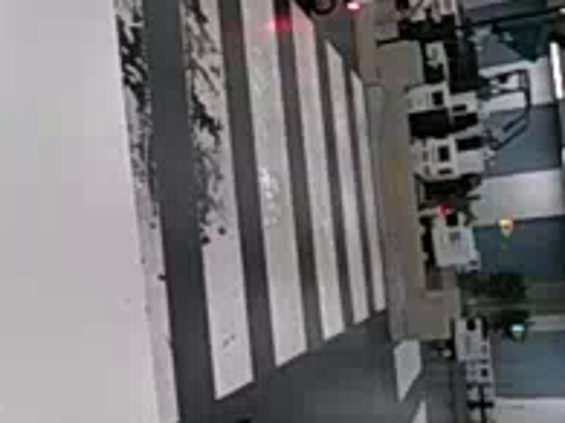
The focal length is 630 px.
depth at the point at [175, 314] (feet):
7.2
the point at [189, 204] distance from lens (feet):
8.0
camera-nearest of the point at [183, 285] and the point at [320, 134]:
point at [183, 285]
